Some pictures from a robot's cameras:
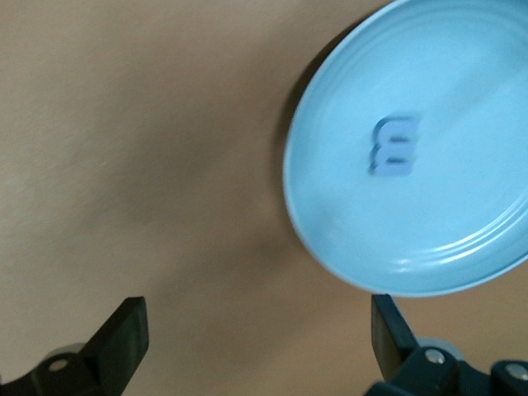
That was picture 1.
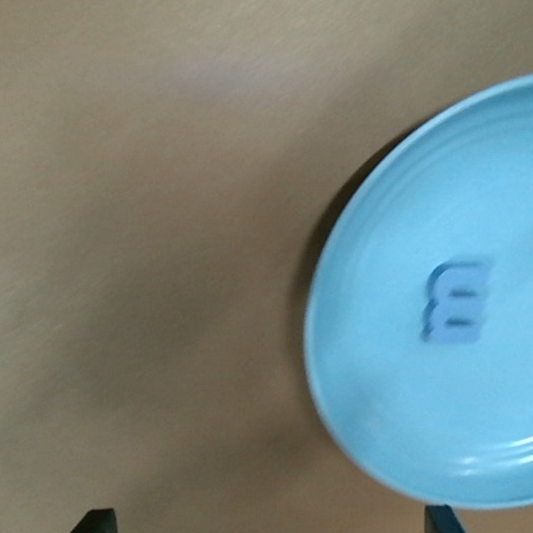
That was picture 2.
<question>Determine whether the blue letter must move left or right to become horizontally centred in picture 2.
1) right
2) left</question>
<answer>2</answer>
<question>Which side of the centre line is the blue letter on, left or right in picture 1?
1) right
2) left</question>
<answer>1</answer>
